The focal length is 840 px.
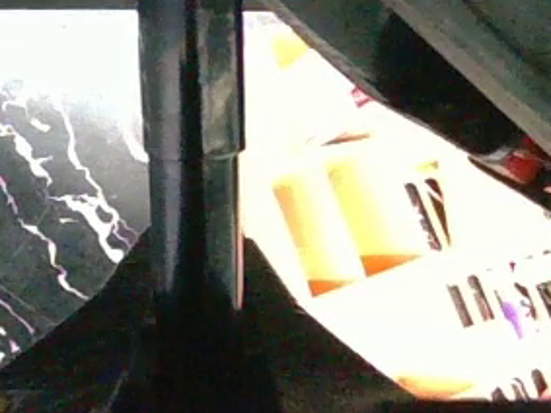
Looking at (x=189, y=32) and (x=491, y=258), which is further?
(x=491, y=258)

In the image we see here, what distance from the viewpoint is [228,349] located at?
0.320 ft

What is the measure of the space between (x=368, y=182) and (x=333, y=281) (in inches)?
2.80

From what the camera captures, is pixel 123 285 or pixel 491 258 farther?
pixel 491 258

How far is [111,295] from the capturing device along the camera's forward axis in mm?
110

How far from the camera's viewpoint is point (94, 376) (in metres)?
0.09

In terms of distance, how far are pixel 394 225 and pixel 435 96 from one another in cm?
42.7

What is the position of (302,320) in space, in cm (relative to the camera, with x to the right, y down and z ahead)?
(0.3, 1.4, 10.5)

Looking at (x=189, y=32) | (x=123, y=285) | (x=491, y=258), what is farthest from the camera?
(x=491, y=258)

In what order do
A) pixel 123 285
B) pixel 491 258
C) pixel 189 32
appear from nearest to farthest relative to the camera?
pixel 189 32 < pixel 123 285 < pixel 491 258

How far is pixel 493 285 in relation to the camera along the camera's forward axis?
2.090ft

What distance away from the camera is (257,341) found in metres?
0.10

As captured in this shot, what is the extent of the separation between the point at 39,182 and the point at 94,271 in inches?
2.48

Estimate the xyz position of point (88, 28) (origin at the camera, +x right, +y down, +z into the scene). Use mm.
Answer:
(-127, -121, 558)

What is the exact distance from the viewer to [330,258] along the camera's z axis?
0.54 meters

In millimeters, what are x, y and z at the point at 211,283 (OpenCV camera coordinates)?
(-7, 9, 96)

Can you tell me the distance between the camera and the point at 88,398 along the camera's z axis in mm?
80

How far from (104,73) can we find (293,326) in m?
0.47

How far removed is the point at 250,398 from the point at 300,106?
1.439 ft

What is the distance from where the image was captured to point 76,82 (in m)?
0.54

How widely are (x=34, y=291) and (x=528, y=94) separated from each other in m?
0.41

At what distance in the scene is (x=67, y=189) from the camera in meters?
0.51
